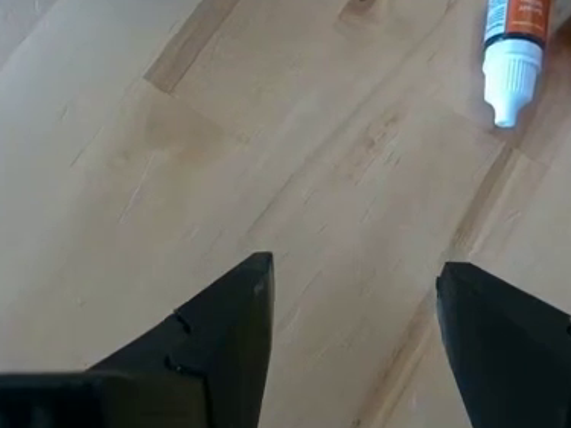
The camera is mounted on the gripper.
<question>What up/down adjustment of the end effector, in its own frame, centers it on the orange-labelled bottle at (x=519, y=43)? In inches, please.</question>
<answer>up 1.8in</answer>
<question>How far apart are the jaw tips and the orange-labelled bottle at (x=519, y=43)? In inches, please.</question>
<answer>approx. 3.7in</answer>
